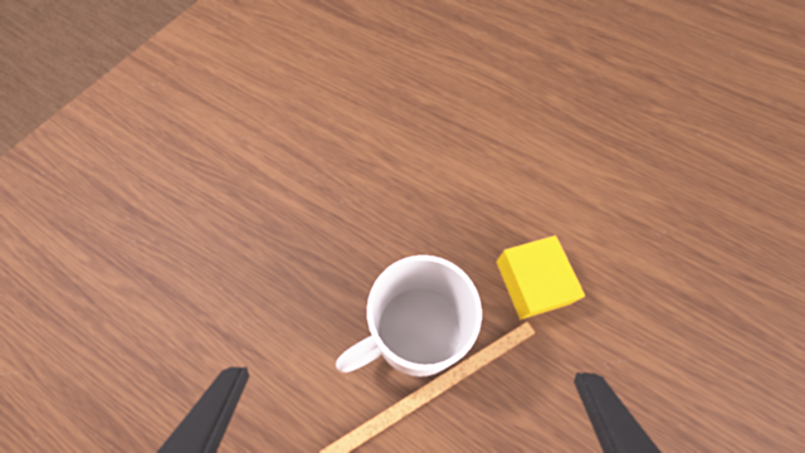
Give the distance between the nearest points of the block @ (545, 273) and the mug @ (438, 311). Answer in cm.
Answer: 5.7
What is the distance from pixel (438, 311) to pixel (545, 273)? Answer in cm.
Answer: 10.8
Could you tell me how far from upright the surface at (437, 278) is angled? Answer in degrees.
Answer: 0
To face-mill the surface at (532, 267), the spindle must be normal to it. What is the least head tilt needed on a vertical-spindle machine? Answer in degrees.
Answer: 0
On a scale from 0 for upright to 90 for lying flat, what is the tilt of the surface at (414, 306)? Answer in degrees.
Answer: 90
